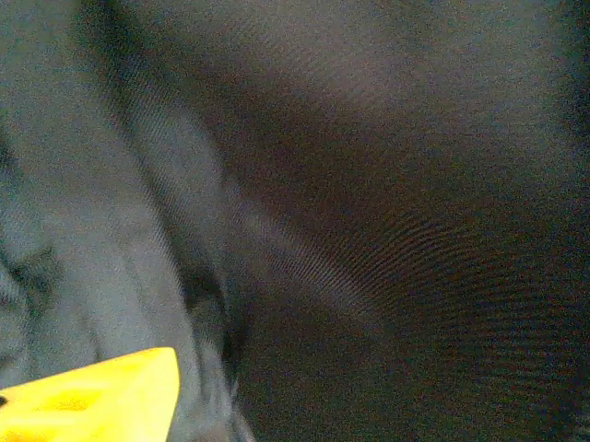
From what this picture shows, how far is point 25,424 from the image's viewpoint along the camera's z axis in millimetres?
58

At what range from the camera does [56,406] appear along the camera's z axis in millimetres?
72

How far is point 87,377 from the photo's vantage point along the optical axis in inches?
2.85

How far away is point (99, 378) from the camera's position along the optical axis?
72 mm

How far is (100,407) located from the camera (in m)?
0.06

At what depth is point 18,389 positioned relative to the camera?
0.07 metres

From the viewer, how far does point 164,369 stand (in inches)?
3.54

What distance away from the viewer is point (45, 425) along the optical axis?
58mm
